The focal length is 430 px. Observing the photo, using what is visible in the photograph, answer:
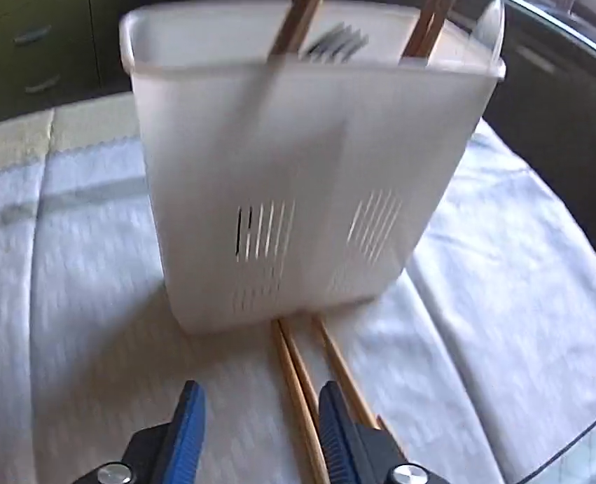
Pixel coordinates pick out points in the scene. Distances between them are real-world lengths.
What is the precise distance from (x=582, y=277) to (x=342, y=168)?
0.901ft

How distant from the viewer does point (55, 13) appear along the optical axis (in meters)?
1.217

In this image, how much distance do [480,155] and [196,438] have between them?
1.268 ft

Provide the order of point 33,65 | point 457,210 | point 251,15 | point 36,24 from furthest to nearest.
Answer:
point 33,65
point 36,24
point 457,210
point 251,15

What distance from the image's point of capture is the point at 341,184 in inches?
6.61

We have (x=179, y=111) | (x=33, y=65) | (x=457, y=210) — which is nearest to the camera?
(x=179, y=111)

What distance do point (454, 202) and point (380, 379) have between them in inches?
6.89

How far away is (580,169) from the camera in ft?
2.397

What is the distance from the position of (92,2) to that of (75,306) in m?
1.547

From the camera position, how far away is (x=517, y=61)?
2.430ft

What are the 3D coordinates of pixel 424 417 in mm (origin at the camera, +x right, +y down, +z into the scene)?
(70, 93, 213)

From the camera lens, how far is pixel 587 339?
266 millimetres

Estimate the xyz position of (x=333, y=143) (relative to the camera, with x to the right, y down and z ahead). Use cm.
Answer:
(1.3, -3.5, 14.9)

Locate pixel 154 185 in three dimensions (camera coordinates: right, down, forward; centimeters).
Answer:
(-4.9, -2.0, 14.2)

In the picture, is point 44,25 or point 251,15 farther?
point 44,25

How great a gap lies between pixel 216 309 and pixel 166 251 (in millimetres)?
52

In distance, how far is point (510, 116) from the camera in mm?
814

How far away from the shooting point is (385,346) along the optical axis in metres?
0.240

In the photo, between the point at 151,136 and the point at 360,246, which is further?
the point at 360,246

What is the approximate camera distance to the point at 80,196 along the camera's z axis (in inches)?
11.26

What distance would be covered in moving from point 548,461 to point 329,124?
22.3cm

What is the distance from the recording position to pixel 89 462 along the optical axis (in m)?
0.169
